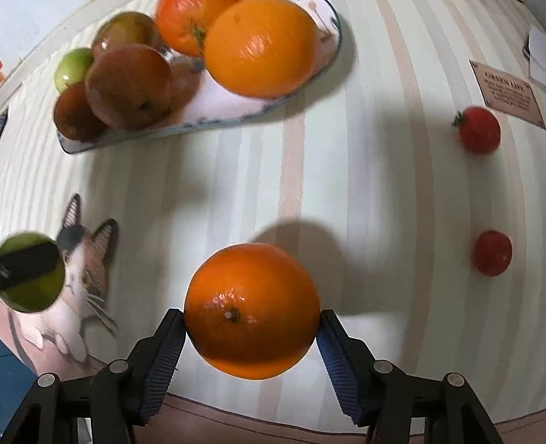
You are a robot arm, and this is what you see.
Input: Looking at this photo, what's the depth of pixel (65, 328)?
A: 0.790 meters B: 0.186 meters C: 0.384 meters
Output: B
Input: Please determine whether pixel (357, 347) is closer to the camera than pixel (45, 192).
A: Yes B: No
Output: A
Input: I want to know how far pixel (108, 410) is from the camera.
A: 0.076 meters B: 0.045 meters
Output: B
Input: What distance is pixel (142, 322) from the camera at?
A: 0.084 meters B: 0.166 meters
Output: B
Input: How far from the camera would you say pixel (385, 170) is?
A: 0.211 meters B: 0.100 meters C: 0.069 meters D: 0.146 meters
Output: D
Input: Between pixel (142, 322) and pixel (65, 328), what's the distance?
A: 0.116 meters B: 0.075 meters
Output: A
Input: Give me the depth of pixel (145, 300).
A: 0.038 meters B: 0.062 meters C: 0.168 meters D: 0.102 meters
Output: C
